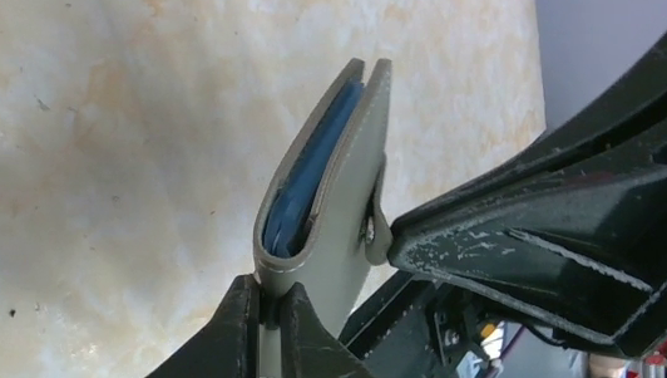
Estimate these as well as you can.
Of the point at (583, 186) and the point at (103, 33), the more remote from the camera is the point at (103, 33).
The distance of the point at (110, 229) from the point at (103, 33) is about 7.9 cm.
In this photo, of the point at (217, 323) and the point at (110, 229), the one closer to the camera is the point at (217, 323).
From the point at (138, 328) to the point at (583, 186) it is 17.8 cm.
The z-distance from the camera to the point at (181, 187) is 24.4 cm.
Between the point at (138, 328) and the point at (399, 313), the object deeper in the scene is the point at (399, 313).
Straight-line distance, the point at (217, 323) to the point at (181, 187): 15.0 cm.
